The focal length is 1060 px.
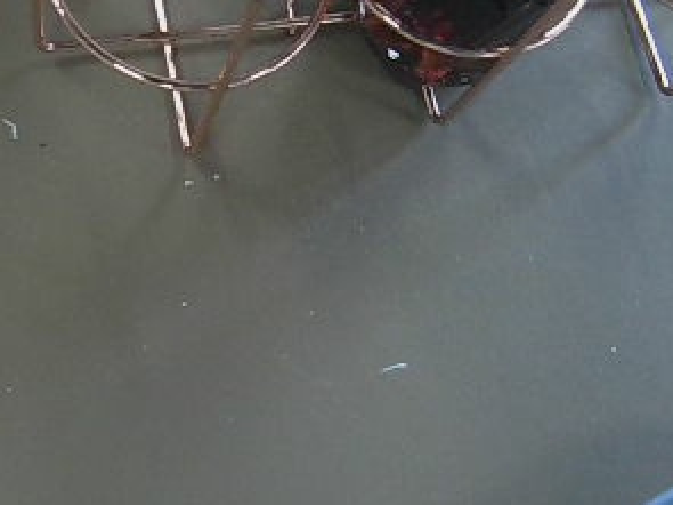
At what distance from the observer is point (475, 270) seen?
1.196 feet

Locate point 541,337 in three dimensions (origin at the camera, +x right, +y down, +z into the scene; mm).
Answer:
(67, 28, 364)

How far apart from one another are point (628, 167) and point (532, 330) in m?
0.072

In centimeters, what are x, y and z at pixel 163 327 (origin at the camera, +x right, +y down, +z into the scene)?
(-5.4, 2.4, 33.1)

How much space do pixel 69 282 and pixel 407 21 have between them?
13.2cm

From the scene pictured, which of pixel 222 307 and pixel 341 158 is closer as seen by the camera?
pixel 222 307

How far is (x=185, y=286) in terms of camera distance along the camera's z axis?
1.103 feet

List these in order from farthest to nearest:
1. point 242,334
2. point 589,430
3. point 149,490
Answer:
point 589,430 > point 242,334 > point 149,490

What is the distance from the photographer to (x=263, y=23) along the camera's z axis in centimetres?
36.5

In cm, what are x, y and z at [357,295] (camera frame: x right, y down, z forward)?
(0.6, 1.4, 35.1)

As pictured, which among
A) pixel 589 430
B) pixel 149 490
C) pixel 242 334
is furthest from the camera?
pixel 589 430

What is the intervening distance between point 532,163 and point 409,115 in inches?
1.81

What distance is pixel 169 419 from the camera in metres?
0.324

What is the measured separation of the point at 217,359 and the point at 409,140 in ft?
0.336

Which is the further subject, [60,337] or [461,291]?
[461,291]

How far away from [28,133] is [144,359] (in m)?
0.083

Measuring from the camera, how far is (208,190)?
347 mm

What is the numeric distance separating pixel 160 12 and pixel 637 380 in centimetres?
20.1

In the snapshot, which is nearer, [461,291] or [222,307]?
[222,307]

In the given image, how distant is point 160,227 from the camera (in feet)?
1.113

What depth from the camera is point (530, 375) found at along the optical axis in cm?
36.0

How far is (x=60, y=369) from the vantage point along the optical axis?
0.319 metres

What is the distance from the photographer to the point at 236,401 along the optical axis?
1.087ft
